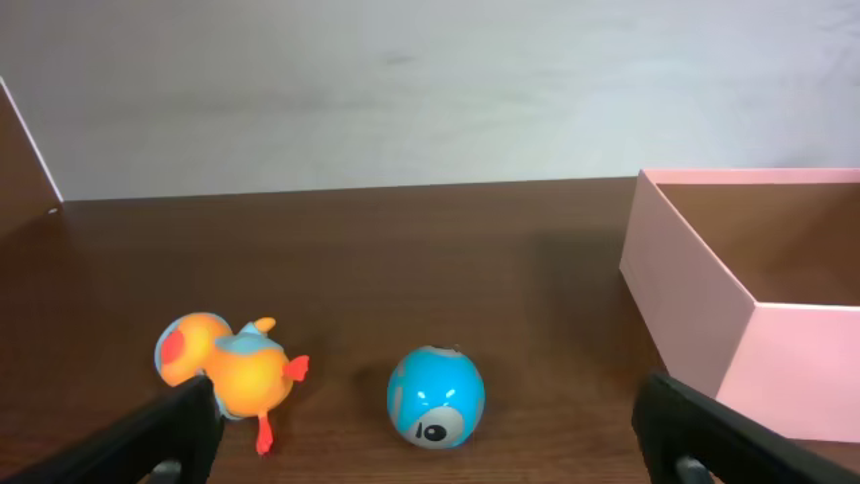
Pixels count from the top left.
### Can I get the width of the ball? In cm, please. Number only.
5.6

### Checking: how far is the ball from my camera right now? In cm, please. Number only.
24.4

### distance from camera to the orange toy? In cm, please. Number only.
27.3

